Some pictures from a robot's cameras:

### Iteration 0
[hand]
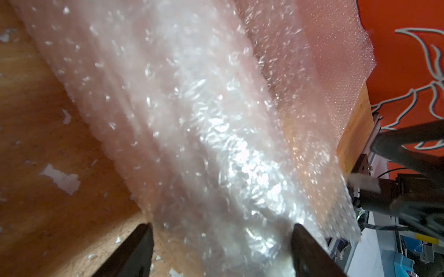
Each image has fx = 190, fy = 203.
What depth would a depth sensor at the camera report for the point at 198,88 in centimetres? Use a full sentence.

From the viewpoint of this photo, the point at 198,88 is 7.1 cm away.

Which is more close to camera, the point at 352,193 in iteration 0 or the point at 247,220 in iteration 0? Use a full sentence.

Between the point at 352,193 in iteration 0 and the point at 247,220 in iteration 0, the one closer to the camera is the point at 247,220 in iteration 0.


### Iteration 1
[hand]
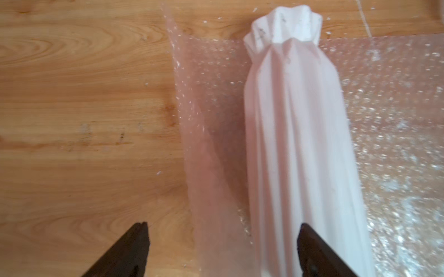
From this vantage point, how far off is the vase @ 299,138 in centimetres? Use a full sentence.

The z-distance from the camera to the vase @ 299,138 is 12.1 cm.

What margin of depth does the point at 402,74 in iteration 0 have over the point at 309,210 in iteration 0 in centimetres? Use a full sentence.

The front-to-back separation from the point at 309,210 in iteration 0 back to the point at 402,74 in iteration 0 is 39.1 cm.

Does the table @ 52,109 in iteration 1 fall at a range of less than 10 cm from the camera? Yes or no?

No.

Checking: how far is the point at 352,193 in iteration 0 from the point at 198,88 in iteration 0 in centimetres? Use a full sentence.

The Euclidean distance from the point at 352,193 in iteration 0 to the point at 198,88 in iteration 0 measures 42.8 cm.

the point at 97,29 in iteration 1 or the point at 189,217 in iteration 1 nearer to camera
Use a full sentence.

When the point at 97,29 in iteration 1 and the point at 189,217 in iteration 1 are compared by distance to the camera, the closer is the point at 189,217 in iteration 1.

